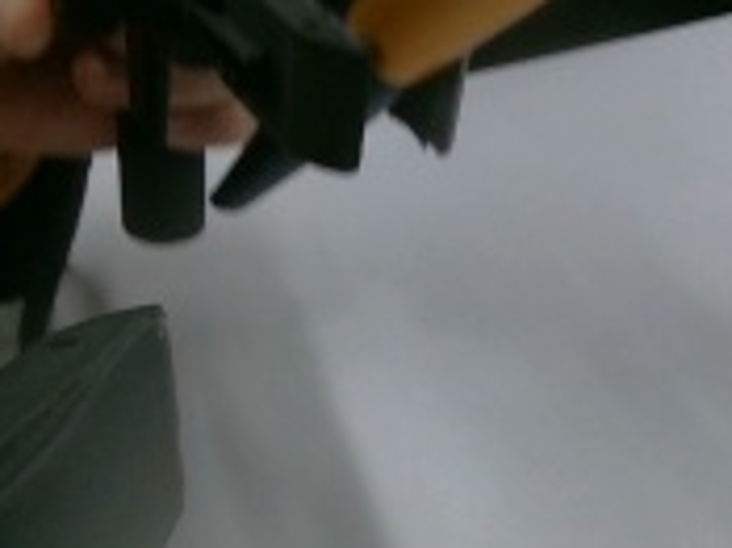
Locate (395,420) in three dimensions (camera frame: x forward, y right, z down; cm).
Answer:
(27.2, 1.0, 4.3)

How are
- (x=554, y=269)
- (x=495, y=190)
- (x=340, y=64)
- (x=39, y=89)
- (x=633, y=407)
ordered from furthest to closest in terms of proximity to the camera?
(x=495, y=190) > (x=554, y=269) > (x=39, y=89) > (x=633, y=407) > (x=340, y=64)

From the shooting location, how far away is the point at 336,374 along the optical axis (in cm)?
29.8

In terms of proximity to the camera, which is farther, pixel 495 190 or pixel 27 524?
pixel 495 190

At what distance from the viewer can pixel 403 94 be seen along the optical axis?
6.53 inches

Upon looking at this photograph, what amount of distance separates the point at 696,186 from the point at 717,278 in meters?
0.066

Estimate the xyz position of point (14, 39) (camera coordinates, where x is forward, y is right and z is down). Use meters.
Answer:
(0.199, -0.070, -0.048)

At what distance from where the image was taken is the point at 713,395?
0.814 feet

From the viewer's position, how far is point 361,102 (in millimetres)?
152

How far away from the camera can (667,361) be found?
0.870ft

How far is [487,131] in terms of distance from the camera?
430 millimetres

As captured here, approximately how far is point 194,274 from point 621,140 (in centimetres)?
19.0

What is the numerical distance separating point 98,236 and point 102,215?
0.87 inches

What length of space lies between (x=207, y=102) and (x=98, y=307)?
0.477 feet

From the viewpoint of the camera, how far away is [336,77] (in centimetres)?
15.0

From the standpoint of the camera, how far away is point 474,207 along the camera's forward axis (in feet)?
1.214

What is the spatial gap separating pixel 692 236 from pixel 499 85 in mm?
184

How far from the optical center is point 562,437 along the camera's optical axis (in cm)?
24.9

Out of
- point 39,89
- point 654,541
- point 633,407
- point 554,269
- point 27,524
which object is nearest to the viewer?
point 27,524

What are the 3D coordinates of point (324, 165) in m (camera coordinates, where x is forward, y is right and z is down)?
(0.159, -0.006, -0.019)

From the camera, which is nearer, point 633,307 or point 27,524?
point 27,524

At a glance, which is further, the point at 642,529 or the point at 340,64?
the point at 642,529
